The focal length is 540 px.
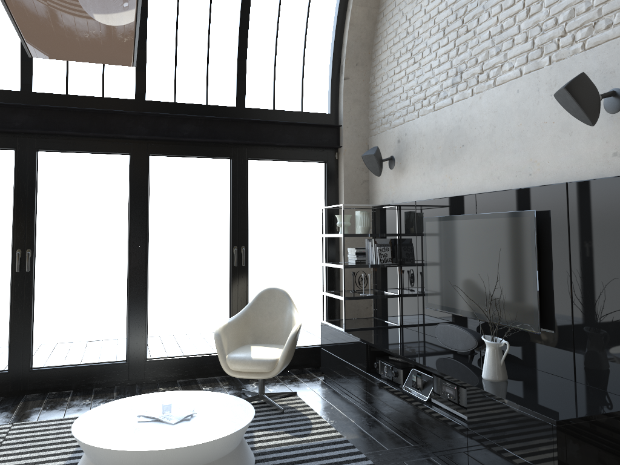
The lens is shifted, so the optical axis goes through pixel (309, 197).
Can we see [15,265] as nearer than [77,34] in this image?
No

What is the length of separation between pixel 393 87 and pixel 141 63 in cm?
254

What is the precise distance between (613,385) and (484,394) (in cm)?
68

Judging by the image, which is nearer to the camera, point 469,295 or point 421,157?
point 469,295

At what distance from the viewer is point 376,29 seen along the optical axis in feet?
19.3

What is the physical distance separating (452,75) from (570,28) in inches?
49.4

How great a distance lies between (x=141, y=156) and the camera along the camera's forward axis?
17.4 feet

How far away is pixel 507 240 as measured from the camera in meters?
3.60

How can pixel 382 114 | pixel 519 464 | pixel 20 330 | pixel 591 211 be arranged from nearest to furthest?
pixel 519 464 → pixel 591 211 → pixel 20 330 → pixel 382 114

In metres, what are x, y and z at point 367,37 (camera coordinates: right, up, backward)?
(0.64, 1.77, -5.92)

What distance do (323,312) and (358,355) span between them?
0.92 meters

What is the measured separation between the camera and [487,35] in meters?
4.07

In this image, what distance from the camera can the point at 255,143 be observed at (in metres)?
5.68

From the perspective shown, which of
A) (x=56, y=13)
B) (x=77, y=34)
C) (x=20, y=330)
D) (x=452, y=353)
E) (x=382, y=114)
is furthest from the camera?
(x=382, y=114)

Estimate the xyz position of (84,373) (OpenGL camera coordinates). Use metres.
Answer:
(-2.11, -1.64, -5.01)

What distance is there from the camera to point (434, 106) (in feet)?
15.7

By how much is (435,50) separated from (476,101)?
0.83m

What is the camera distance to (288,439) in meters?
3.70

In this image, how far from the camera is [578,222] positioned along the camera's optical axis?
10.3 ft

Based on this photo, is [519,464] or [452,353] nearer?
[519,464]

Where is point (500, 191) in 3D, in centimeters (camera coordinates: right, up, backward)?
(134, 5, -377)

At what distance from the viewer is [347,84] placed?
5941mm

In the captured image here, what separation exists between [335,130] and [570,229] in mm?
3219
